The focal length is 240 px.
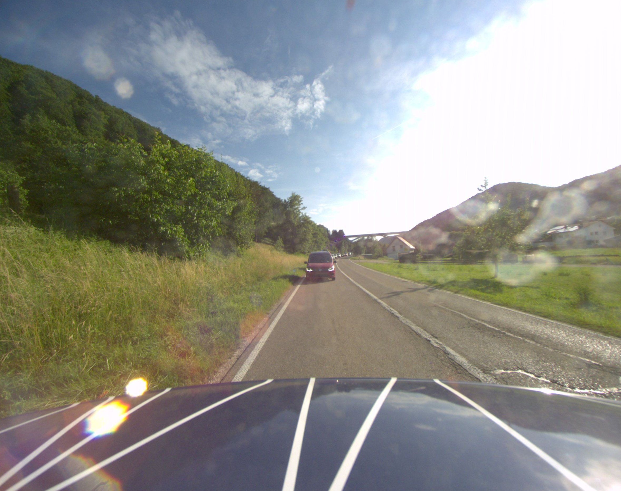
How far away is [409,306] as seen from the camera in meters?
7.19

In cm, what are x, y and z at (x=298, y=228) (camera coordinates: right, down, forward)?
(-259, -346, 5220)

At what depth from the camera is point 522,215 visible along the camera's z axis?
1508 centimetres

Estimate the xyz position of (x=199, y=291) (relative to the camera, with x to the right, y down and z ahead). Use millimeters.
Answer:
(-3378, 1403, 7275)

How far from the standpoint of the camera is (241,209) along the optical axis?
1965cm

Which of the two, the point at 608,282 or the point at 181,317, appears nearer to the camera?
the point at 181,317

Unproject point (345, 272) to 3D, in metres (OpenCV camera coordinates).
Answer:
(3.11, 2.42, 21.43)

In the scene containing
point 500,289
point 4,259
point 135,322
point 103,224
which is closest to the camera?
point 135,322

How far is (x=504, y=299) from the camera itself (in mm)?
8883

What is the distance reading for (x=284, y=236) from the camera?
161 ft

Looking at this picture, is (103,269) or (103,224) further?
(103,224)

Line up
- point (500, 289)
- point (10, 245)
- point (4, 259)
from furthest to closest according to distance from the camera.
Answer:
point (500, 289), point (10, 245), point (4, 259)

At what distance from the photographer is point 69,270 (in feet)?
17.5

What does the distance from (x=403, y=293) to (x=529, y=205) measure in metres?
13.2

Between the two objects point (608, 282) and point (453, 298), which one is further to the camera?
point (608, 282)

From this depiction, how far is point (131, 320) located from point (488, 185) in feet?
70.9

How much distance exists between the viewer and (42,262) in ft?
18.4

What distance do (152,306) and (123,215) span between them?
19.0ft

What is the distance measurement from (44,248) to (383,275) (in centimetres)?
1654

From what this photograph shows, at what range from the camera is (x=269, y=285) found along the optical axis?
11.1 metres

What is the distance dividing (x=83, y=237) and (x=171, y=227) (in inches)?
113

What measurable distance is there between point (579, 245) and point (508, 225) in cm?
8905

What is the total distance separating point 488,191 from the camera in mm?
17456
